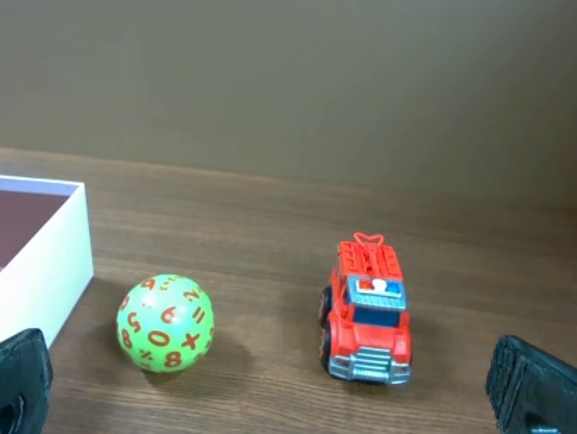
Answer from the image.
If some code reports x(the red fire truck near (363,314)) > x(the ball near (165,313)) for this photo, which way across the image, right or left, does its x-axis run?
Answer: Right
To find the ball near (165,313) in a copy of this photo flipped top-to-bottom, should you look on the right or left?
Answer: Left
